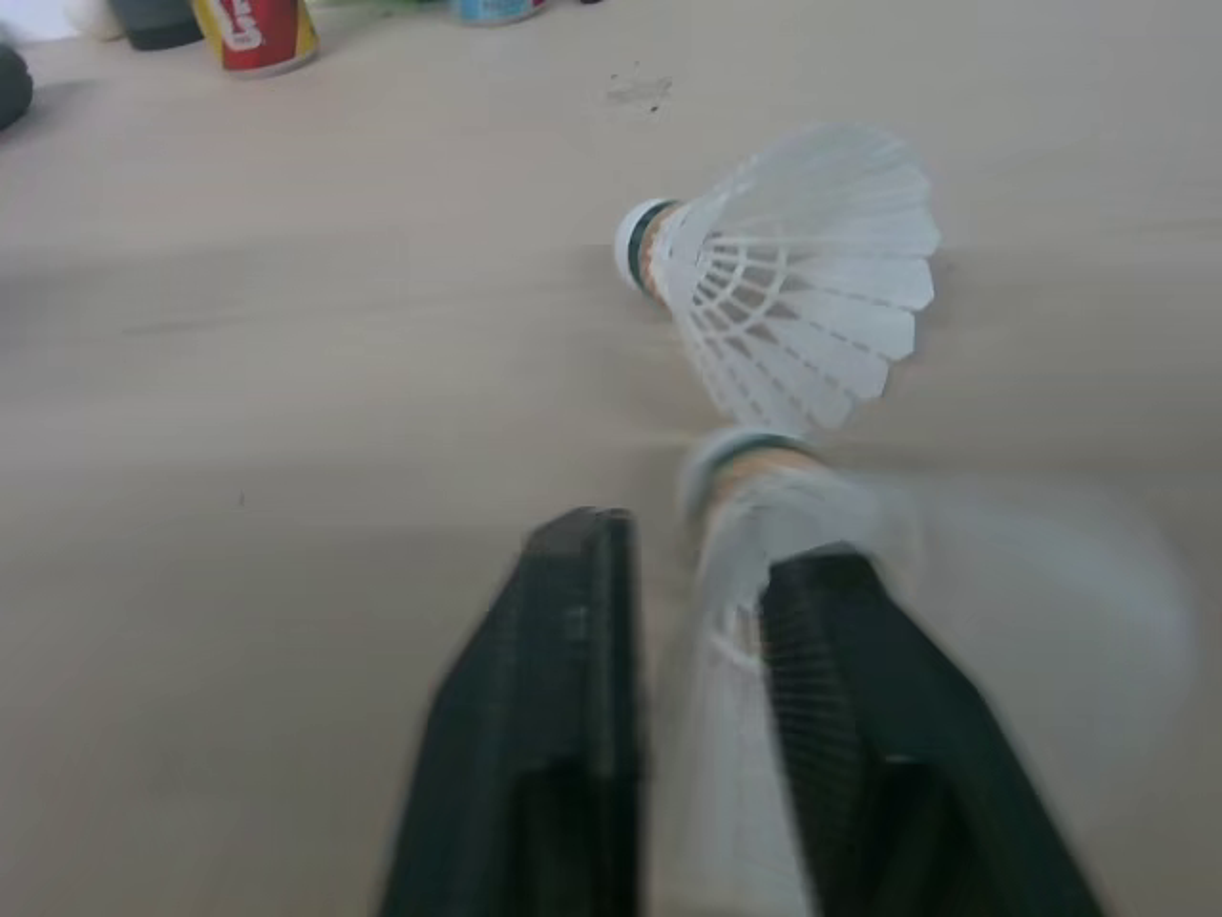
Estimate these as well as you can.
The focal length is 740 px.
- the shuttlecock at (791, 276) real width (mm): 62
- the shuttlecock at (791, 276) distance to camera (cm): 17.3
